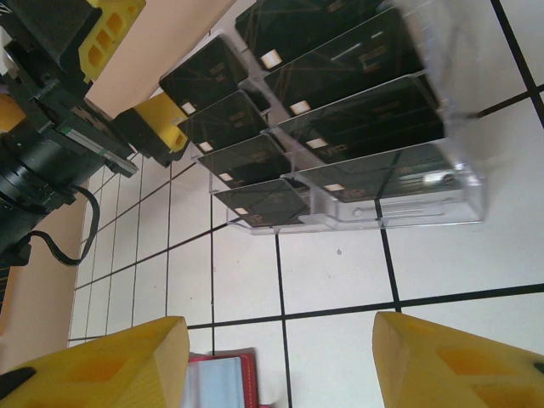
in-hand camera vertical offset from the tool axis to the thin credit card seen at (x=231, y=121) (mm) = up by 21
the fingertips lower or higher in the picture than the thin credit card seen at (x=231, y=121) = lower
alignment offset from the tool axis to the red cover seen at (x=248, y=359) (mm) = left by 22; down by 173
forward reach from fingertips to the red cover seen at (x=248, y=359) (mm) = 131
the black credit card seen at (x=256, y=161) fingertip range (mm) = 172
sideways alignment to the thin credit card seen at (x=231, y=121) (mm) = left by 31
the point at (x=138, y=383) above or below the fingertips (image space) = below
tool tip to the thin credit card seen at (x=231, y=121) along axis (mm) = 171
